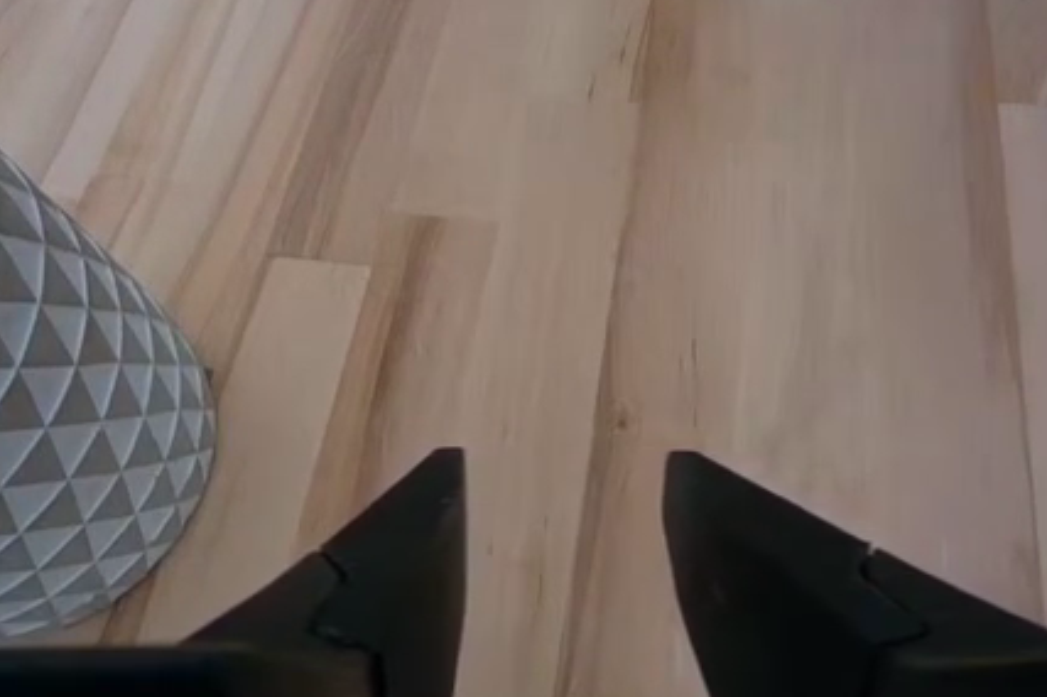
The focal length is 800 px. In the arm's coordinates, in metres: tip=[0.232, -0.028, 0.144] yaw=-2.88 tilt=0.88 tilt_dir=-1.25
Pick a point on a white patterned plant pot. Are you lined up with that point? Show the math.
White patterned plant pot: at (1, 504)
Spot straight below the gripper: (563, 670)
Offset right in the picture ≈ -0.137 m
Offset up in the picture ≈ 0.027 m
Picture right, in the arm's axes = (cos(yaw), sin(yaw)) = (cos(-2.88), sin(-2.88)) = (-0.966, -0.259)
Picture up, in the arm's axes = (-sin(yaw), cos(yaw)) = (0.259, -0.966)
Move = offset right · picture right + offset up · picture up = -0.137 · (-0.966, -0.259) + 0.027 · (0.259, -0.966) = (0.139, 0.009) m
Target = tip + move = (0.232, -0.028) + (0.139, 0.009) = (0.371, -0.019) m
Distance to move = √(0.139² + 0.009²) = 0.139 m
Lined up (within 0.02 m)? 0.139 ≥ 0.02, so no
